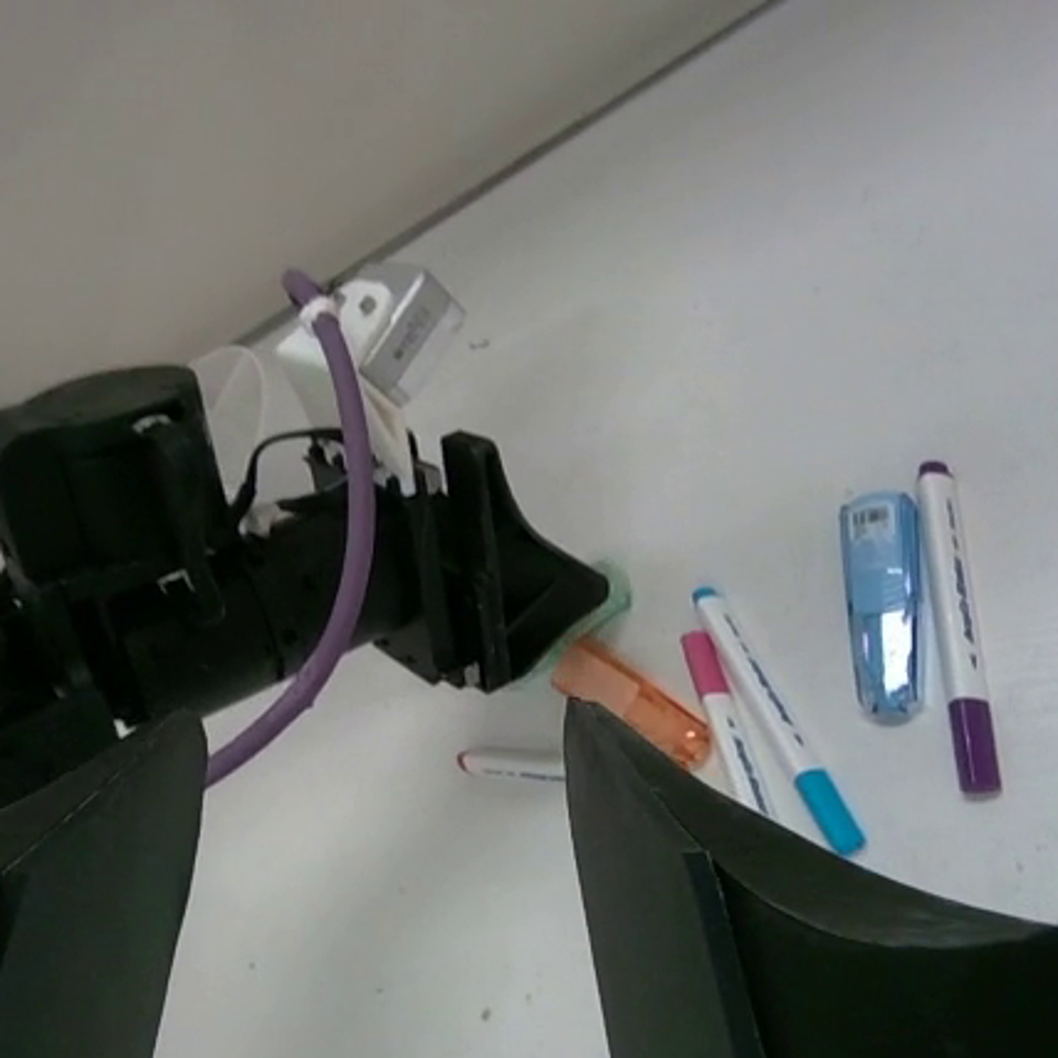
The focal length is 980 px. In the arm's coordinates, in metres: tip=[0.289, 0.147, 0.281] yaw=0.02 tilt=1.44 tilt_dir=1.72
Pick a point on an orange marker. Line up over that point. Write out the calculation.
Orange marker: at (636, 700)
Where the gripper would land: (969, 945)
Error right in the picture ≈ -0.101 m
Error up in the picture ≈ 0.112 m
Picture right, in the arm's axes = (cos(yaw), sin(yaw)) = (cos(0.02), sin(0.02)) = (1.000, 0.020)
Picture up, in the arm's axes = (-sin(yaw), cos(yaw)) = (-0.020, 1.000)
Move = error right × picture right + error up × picture up = -0.101 × (1.000, 0.020) + 0.112 × (-0.020, 1.000) = (-0.103, 0.110) m
New position = tip + move = (0.289, 0.147) + (-0.103, 0.110) = (0.186, 0.257) m
Distance to move = √((-0.103)² + 0.110²) = 0.151 m
Lined up already (within 0.02 m)? 0.151 ≥ 0.02, so no
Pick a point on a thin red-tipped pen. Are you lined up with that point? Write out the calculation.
Thin red-tipped pen: at (512, 770)
Where the gripper would land: (969, 945)
Error right in the picture ≈ -0.172 m
Error up in the picture ≈ 0.100 m
Picture right, in the arm's axes = (cos(yaw), sin(yaw)) = (cos(0.02), sin(0.02)) = (1.000, 0.020)
Picture up, in the arm's axes = (-sin(yaw), cos(yaw)) = (-0.020, 1.000)
Move = error right × picture right + error up × picture up = -0.172 × (1.000, 0.020) + 0.100 × (-0.020, 1.000) = (-0.174, 0.097) m
New position = tip + move = (0.289, 0.147) + (-0.174, 0.097) = (0.115, 0.244) m
Distance to move = √((-0.174)² + 0.097²) = 0.199 m
Lined up (within 0.02 m)? 0.199 ≥ 0.02, so no
